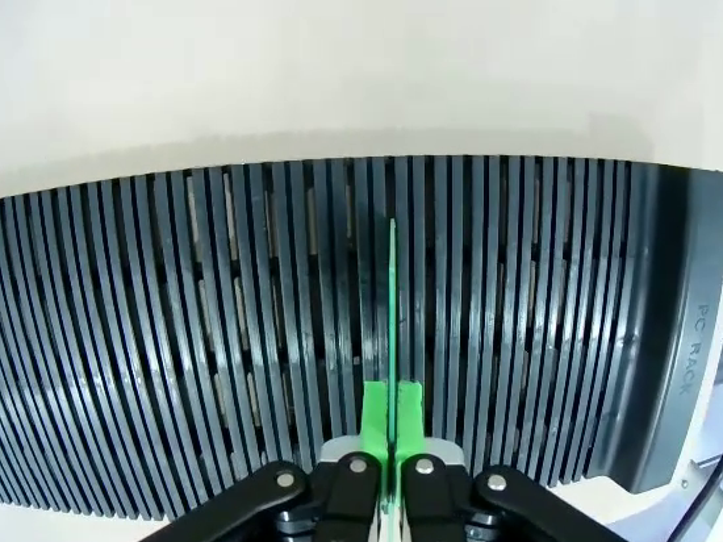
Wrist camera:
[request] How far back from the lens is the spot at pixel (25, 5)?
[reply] around 161 millimetres
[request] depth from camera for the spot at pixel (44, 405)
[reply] around 194 millimetres
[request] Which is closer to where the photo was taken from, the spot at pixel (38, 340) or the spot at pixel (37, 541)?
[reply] the spot at pixel (38, 340)
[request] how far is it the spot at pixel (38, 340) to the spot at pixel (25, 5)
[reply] around 164 millimetres
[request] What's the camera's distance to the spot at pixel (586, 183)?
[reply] around 188 millimetres
